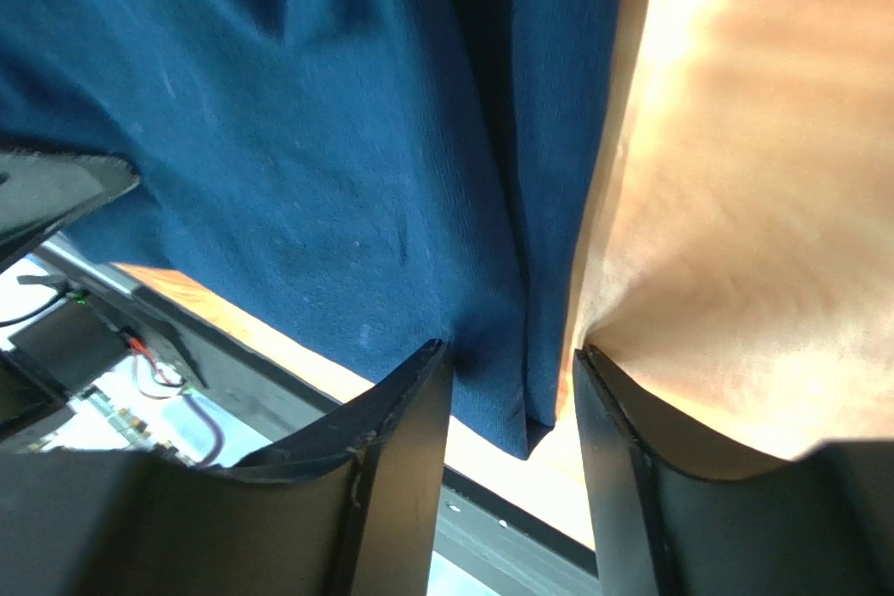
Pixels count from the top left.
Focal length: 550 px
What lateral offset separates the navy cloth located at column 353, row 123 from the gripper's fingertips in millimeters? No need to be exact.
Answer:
Left 39mm.
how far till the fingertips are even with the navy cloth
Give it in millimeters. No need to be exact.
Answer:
34mm.
